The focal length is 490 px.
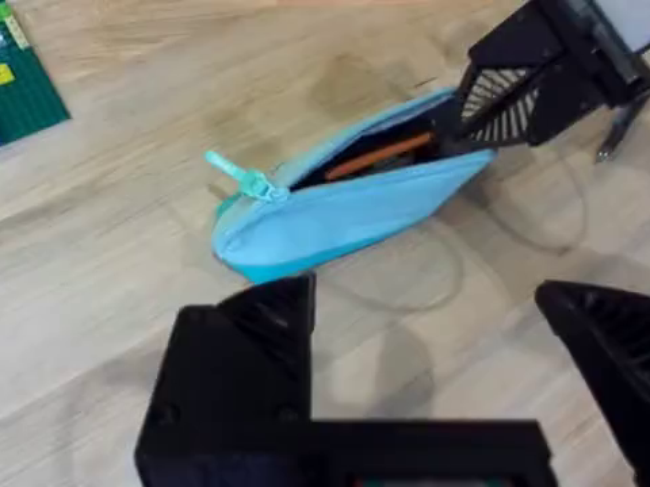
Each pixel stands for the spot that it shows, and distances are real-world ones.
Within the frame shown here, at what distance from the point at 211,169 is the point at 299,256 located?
11.4 centimetres

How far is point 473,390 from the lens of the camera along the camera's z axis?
41.8 cm

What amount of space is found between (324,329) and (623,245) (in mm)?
312

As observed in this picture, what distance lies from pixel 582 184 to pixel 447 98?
18.6 cm

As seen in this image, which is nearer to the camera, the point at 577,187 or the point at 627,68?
the point at 627,68

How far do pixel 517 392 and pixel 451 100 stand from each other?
0.255 m

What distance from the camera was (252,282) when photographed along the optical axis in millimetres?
404

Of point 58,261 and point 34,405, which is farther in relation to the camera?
point 58,261

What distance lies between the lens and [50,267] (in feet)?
1.241

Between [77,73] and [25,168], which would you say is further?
[77,73]

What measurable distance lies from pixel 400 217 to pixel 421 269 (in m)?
0.068

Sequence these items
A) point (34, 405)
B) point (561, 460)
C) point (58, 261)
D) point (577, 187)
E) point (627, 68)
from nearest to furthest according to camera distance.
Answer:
point (627, 68), point (34, 405), point (58, 261), point (561, 460), point (577, 187)

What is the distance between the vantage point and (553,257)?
0.469m

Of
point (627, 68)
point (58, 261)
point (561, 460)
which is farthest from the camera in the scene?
point (561, 460)

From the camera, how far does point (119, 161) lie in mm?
411

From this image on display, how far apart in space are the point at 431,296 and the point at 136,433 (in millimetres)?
261

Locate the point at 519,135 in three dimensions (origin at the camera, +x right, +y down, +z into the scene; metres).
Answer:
(0.138, -0.076, 0.354)

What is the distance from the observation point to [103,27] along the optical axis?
0.441 m

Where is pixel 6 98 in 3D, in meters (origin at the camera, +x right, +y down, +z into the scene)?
(-0.262, -0.119, 0.401)

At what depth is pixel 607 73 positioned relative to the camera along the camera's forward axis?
31.2cm

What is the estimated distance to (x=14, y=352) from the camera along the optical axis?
14.06 inches

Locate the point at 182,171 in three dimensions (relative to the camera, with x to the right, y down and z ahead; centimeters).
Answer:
(-12.2, -6.2, 41.9)

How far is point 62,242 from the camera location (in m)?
0.385
